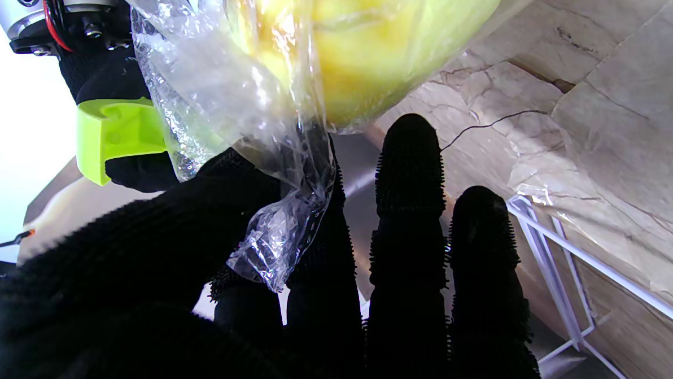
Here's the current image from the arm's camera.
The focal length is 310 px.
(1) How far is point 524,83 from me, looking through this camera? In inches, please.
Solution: ~6.4 in
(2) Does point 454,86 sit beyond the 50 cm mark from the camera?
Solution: Nope
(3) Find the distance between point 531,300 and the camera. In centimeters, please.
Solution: ~42.6 cm
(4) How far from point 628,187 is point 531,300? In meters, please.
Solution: ~0.349 m
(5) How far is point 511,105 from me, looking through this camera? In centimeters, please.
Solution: ~18.3 cm
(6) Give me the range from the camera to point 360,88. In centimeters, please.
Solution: ~9.5 cm
